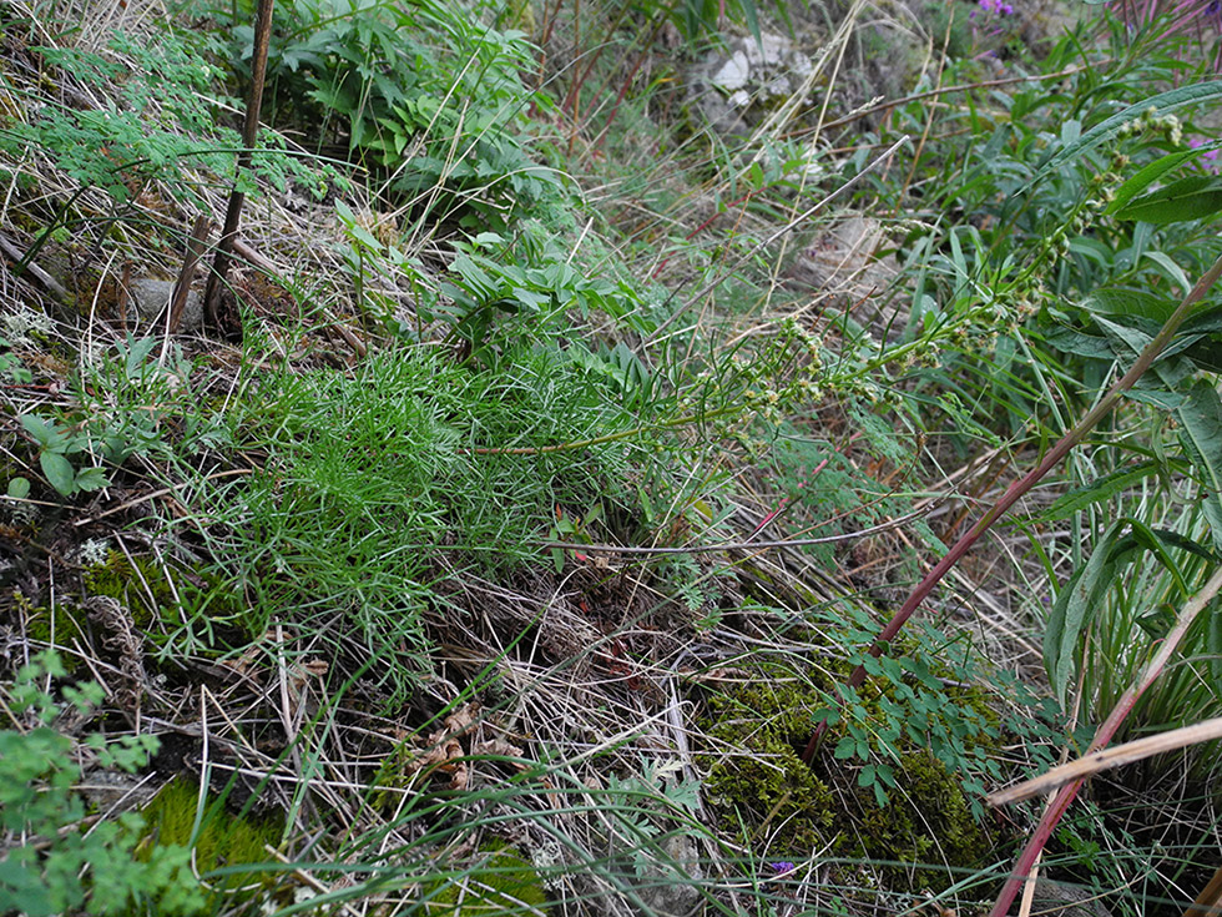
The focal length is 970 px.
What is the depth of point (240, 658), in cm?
54.9
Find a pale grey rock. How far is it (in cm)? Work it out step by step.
Location: (747, 79)
Opposite edges: (695, 104), (803, 51)
Apparent size = sqrt((803 - 695)^2 + (104 - 51)^2) = 120 px
True size ≈ 19.6 cm
Depth = focal length * true size / apparent size = 970 * 19.6 / 120 = 158.4 cm
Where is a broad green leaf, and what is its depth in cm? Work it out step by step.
Location: (1076, 611)
Opposite edges: (1054, 691), (1119, 522)
Apparent size = sqrt((1119 - 1054)^2 + (691 - 522)^2) = 181 px
True size ≈ 11.6 cm
Depth = focal length * true size / apparent size = 970 * 11.6 / 181 = 62.2 cm
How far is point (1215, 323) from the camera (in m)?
0.566
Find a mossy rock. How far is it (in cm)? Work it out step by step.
Location: (829, 789)
Opposite edges: (702, 724), (979, 858)
Apparent size = sqrt((979 - 702)^2 + (858 - 724)^2) = 308 px
True size ≈ 21.7 cm
Depth = focal length * true size / apparent size = 970 * 21.7 / 308 = 68.3 cm
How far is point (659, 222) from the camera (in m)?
1.107
